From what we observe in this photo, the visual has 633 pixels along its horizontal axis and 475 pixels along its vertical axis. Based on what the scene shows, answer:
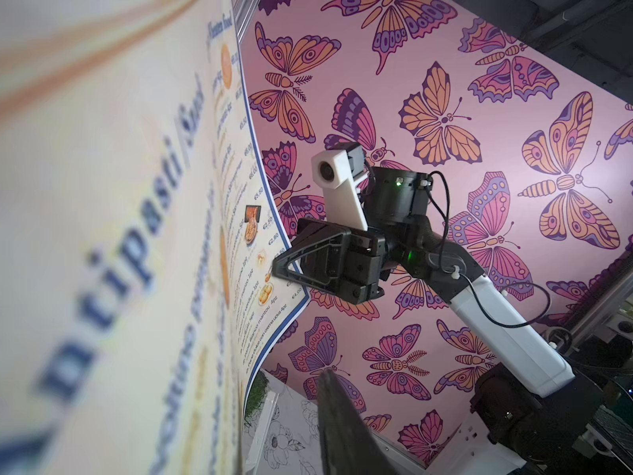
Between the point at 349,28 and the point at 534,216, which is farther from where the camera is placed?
the point at 534,216

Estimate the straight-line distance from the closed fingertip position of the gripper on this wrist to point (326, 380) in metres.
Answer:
0.017

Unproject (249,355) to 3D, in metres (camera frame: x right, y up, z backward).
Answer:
(-0.064, -0.101, -0.241)

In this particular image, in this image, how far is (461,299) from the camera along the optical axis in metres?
0.350

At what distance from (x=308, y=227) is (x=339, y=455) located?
22.9 cm

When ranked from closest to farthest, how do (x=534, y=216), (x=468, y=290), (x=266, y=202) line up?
(x=266, y=202) < (x=468, y=290) < (x=534, y=216)

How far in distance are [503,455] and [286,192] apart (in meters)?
0.572

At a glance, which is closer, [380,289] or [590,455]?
[380,289]

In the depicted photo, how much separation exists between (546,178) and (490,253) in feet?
0.619

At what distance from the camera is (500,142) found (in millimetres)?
654

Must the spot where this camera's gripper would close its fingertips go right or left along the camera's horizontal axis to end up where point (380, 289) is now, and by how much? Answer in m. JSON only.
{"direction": "right", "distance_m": 0.081}

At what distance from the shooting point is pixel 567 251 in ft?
2.284

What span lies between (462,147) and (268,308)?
60.8cm

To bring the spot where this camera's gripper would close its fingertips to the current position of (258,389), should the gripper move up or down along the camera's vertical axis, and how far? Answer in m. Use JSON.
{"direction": "down", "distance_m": 0.309}

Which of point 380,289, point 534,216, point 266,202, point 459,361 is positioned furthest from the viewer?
point 459,361

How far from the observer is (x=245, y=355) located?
0.233 meters

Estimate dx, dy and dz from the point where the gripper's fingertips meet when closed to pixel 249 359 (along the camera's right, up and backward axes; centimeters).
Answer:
(-5.0, -5.6, -14.7)

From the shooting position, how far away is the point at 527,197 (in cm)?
67.5

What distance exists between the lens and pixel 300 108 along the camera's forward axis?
64.2cm

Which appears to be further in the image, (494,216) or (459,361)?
(459,361)

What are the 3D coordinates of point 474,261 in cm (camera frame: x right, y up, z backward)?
(18.5, -2.6, -34.9)

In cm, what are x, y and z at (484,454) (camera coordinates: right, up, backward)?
(22.0, -27.1, -39.6)

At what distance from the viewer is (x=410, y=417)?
79.4 cm

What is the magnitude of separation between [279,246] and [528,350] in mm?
332

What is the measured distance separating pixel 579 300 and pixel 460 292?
22.73 inches

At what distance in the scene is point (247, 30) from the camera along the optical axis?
1.994 ft

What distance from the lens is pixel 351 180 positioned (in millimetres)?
273
